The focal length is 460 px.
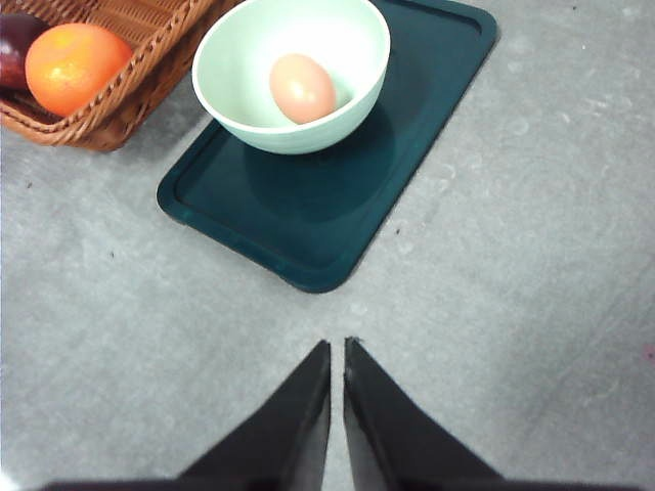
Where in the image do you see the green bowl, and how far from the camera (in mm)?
(246, 103), 334 mm

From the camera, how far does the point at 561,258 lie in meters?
0.285

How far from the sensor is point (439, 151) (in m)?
0.330

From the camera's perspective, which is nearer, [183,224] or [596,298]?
[596,298]

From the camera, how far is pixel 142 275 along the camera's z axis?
1.062 feet

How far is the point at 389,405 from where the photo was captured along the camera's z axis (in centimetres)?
8.8

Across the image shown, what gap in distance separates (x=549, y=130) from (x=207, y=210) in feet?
0.813

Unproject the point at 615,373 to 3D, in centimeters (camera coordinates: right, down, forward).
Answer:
(15.2, 7.1, 25.3)

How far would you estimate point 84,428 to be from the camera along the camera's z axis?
0.930ft

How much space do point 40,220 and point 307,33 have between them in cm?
24.9

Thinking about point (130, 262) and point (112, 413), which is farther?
point (130, 262)

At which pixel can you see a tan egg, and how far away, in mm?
(302, 88), 315 mm

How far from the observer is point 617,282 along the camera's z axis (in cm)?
27.3

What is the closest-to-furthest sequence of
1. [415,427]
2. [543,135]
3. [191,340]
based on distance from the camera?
[415,427] < [191,340] < [543,135]

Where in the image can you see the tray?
(337, 194)

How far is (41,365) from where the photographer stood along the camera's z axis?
306 mm

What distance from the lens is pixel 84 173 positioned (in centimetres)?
37.2

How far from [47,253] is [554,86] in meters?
0.391

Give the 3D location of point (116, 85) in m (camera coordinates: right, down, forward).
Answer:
(-0.152, -0.109, 0.320)

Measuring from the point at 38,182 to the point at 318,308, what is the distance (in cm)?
25.9
